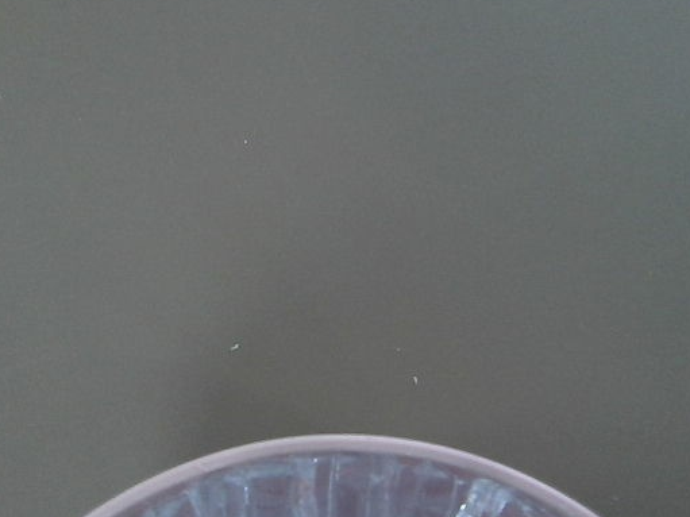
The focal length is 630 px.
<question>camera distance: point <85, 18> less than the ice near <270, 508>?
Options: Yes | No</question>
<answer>No</answer>
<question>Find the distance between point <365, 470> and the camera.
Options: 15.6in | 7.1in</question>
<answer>7.1in</answer>
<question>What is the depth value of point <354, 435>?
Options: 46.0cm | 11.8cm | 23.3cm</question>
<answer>23.3cm</answer>
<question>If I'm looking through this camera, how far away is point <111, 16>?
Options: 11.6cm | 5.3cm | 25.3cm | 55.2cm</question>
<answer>25.3cm</answer>
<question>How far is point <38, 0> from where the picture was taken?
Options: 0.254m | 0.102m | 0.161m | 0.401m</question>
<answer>0.254m</answer>
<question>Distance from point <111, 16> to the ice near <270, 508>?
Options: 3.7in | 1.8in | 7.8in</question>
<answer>7.8in</answer>
